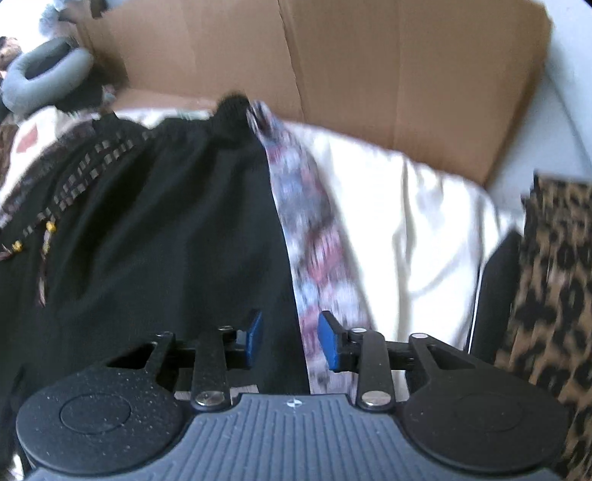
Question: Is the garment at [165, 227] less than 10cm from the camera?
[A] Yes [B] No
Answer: B

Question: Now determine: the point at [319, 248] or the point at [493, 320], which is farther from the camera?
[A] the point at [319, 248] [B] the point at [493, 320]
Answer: A

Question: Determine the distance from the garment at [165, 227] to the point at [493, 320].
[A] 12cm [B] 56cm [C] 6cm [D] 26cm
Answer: D

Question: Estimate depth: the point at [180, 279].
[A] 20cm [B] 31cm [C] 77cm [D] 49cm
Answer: A

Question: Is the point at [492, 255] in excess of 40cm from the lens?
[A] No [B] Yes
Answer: A

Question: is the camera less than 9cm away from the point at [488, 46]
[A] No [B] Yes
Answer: A

